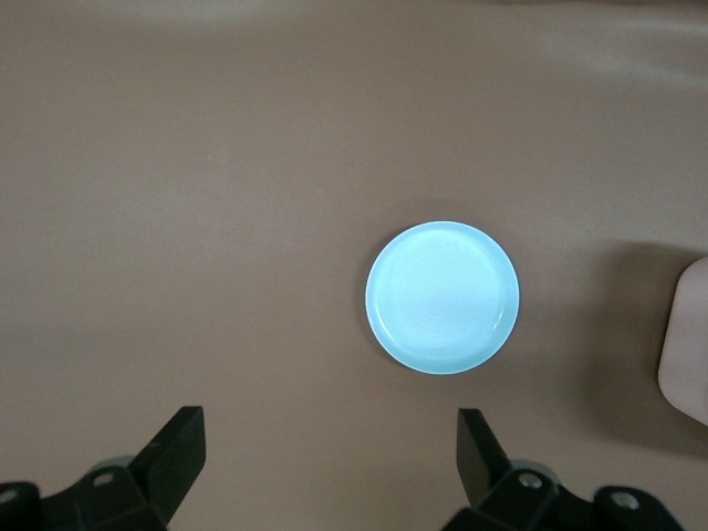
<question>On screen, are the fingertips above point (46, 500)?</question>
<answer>yes</answer>
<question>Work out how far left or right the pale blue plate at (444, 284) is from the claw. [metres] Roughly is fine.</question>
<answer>right 0.12 metres</answer>
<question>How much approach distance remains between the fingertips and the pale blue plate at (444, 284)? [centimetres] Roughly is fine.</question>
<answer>37 centimetres</answer>
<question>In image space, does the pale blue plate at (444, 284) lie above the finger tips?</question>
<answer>yes</answer>
